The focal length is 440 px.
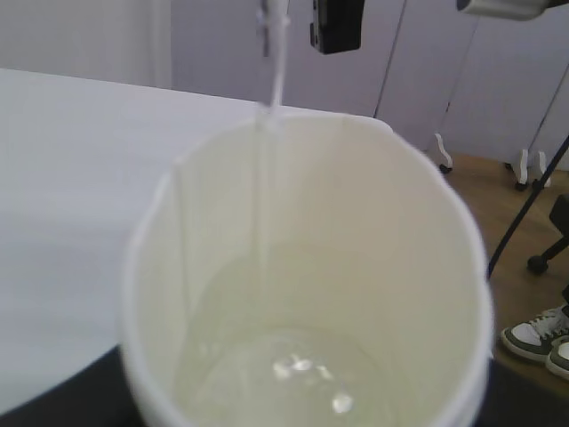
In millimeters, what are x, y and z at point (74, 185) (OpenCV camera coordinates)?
(-155, -10, 325)

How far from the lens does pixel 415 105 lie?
1508 mm

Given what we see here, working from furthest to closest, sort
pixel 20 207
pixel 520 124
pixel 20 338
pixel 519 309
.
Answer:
pixel 520 124
pixel 519 309
pixel 20 207
pixel 20 338

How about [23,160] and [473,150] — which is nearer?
[23,160]

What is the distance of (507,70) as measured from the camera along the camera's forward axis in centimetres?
148.1

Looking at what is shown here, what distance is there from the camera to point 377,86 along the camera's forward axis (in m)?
1.43

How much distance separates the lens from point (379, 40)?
1349mm

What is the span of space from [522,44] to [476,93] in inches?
7.70

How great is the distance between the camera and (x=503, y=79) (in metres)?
1.50

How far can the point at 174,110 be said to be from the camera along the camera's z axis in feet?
1.51

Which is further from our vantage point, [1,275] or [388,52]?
[388,52]

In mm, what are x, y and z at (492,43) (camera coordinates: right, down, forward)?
(668, -502, 1421)

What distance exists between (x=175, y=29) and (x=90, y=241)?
1.09 m

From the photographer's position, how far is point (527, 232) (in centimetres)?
141.4

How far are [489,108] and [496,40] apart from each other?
240 millimetres

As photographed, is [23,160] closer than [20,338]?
No

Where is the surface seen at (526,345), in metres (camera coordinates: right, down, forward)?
(0.536, 0.324, 0.977)

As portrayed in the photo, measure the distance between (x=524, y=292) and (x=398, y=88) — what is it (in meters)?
0.73

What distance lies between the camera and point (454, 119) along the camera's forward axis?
5.129 ft

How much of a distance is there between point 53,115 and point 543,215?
61.55 inches

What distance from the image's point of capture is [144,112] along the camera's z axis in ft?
1.46

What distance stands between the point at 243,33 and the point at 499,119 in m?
0.97

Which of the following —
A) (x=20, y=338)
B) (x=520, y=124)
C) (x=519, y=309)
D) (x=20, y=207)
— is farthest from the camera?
(x=520, y=124)
